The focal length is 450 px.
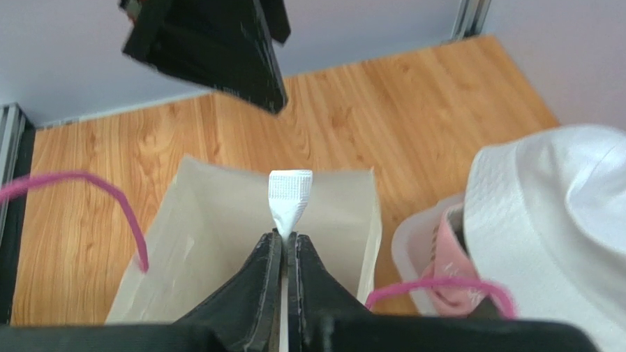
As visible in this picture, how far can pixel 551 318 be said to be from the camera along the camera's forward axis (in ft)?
1.054

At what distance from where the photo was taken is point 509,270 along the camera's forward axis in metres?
0.342

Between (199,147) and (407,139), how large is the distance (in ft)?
0.918

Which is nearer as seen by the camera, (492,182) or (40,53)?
(492,182)

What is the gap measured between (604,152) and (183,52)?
0.938 feet

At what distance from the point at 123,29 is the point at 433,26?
480mm

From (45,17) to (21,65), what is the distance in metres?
0.092

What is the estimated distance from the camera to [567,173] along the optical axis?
1.031 ft

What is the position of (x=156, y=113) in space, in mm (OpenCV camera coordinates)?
(-230, -91, 648)

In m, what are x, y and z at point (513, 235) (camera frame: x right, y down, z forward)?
(0.151, 0.046, 0.349)

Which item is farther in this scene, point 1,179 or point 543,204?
point 1,179

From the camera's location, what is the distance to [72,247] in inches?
20.55

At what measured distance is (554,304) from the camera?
32.3cm

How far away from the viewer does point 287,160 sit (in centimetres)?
58.9

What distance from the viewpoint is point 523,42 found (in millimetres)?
656

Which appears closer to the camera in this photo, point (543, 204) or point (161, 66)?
point (161, 66)

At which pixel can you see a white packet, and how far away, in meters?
[289, 197], 0.149 meters

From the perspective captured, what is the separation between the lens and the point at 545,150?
1.076 feet
